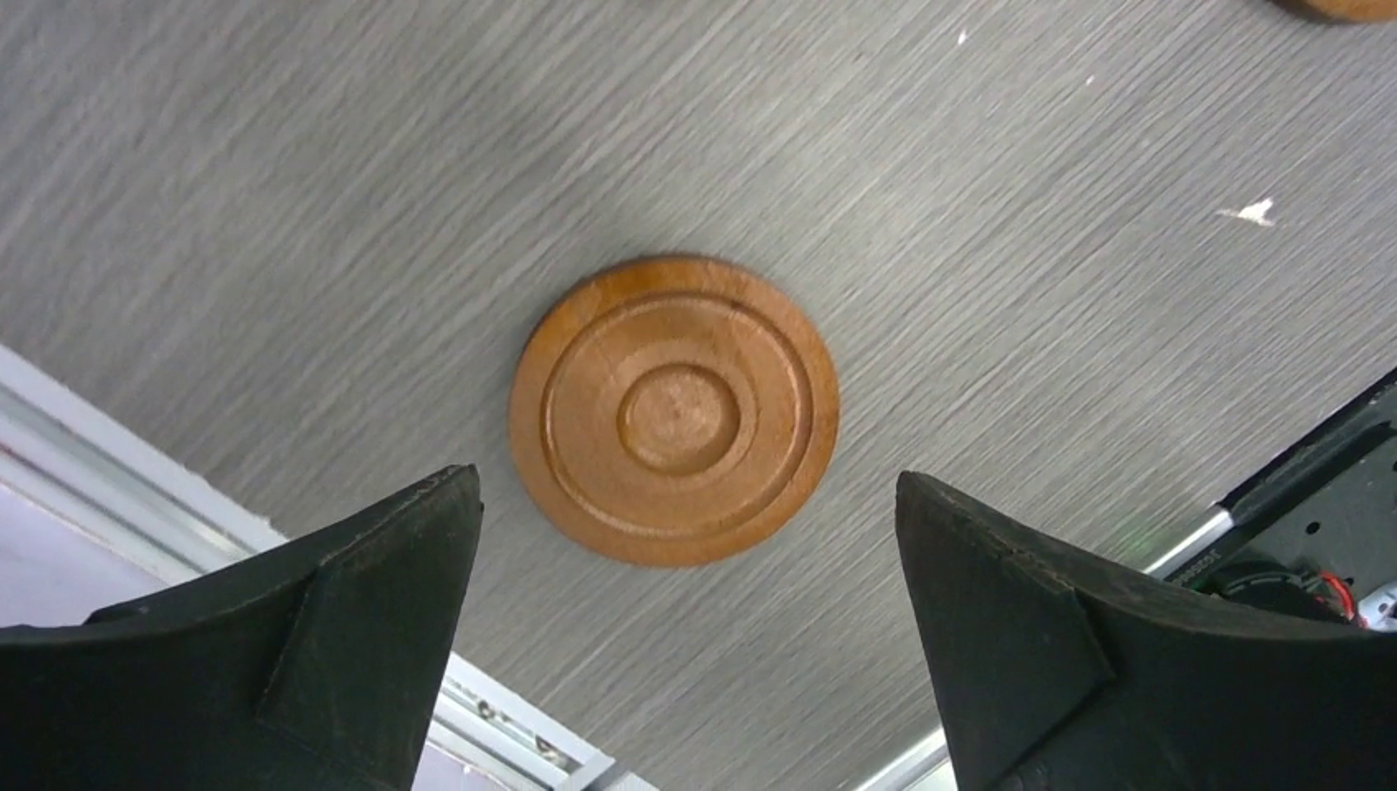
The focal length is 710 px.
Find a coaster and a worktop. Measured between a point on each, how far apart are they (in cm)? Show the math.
Coaster: pixel (672, 409), depth ≈ 23.8 cm
Worktop: pixel (987, 196), depth ≈ 23.3 cm
Difference across the image ≈ 12.5 cm
Depth difference = 23.8 - 23.3 = 0.5 cm
Straight-line distance = sqrt(difference across the image^2 + depth difference^2) = sqrt(12.5^2 + 0.5^2) = 12.5 cm
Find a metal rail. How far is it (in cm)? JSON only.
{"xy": [101, 478], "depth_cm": 23.1}
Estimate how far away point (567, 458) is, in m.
0.24
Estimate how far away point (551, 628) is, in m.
0.27
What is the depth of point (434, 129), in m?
0.20
